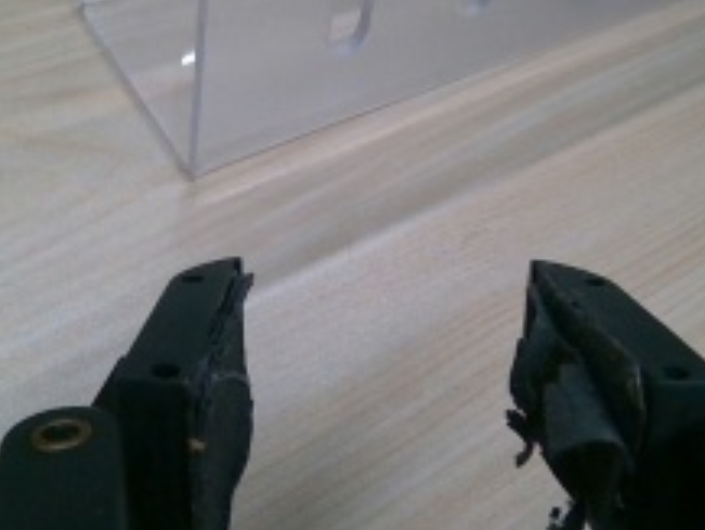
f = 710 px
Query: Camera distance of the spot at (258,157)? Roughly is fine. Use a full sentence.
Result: The spot at (258,157) is at a depth of 0.17 metres.
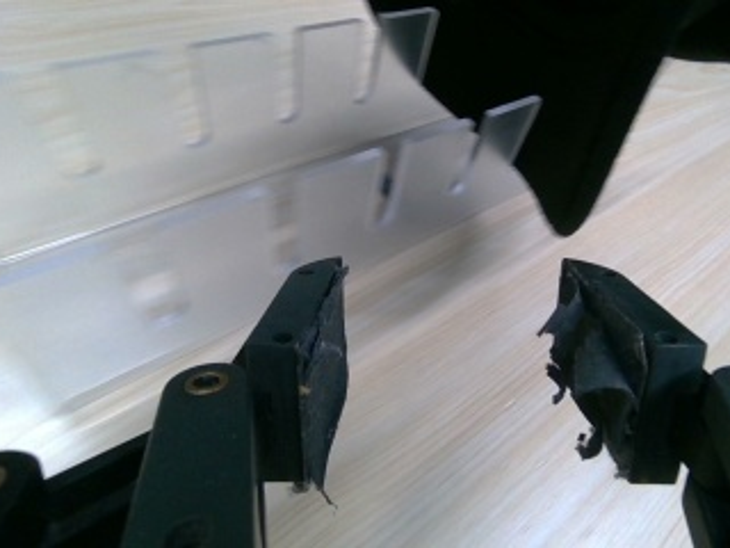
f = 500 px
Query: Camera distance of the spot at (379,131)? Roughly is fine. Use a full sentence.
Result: The spot at (379,131) is at a depth of 0.25 metres.
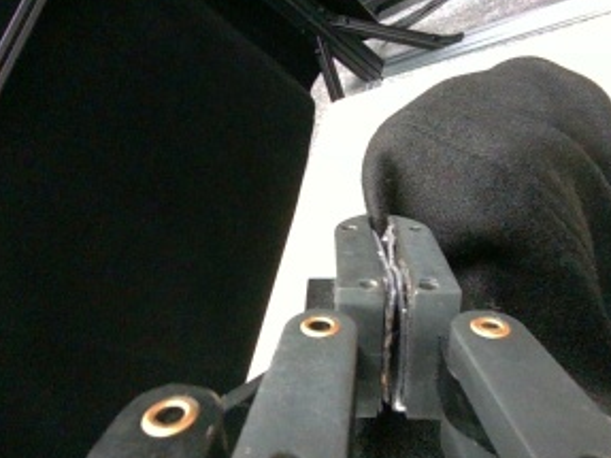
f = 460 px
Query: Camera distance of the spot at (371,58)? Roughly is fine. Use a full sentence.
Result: The spot at (371,58) is at a depth of 1.69 metres.
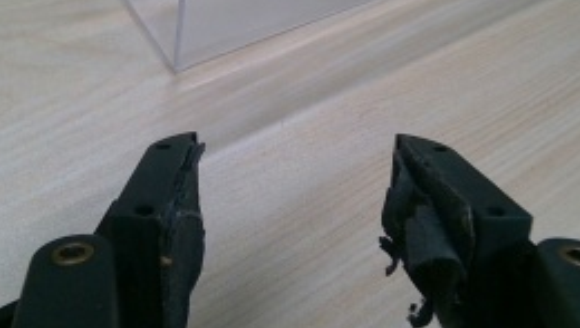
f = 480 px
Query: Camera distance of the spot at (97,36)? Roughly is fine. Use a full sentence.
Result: The spot at (97,36) is at a depth of 0.16 metres.
